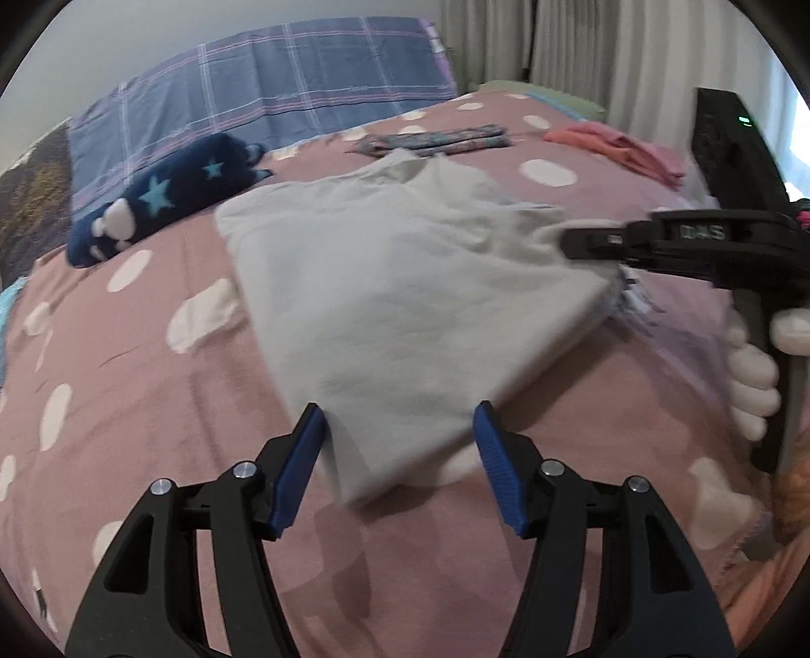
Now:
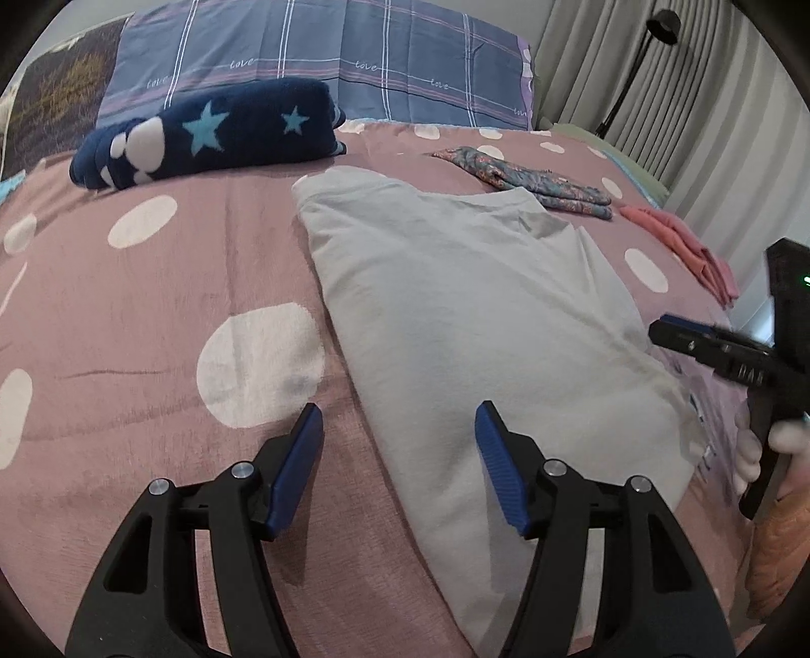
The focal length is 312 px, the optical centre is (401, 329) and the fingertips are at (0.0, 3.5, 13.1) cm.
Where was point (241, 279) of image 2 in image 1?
[194, 279]
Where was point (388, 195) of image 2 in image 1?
[276, 194]
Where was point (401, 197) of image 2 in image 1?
[287, 192]
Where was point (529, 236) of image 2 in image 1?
[394, 184]
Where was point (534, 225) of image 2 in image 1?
[399, 174]
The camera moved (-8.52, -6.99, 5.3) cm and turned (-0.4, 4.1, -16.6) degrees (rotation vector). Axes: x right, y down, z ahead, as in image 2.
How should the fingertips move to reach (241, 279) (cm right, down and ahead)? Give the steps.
In image 1: (194, 279)
Lens distortion: too large to triangulate
Depth ~ 15.3 cm
Right of the camera ~ -8.8 cm
Down from the camera ~ -2.7 cm
Offset = (right, down, depth) - fingertips = (-8.8, -2.7, 15.3) - (0.0, 3.5, 13.1) = (-8.8, -6.2, 2.2) cm
Between the fingers? no
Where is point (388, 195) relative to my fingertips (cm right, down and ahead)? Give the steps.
In image 1: (276, 194)
Lens distortion: too large to triangulate
Depth ~ 19.9 cm
Right of the camera ~ -1.0 cm
Down from the camera ~ -9.2 cm
Offset = (right, down, depth) - fingertips = (-1.0, -9.2, 19.9) - (0.0, 3.5, 13.1) = (-1.0, -12.7, 6.8) cm
Between the fingers? no
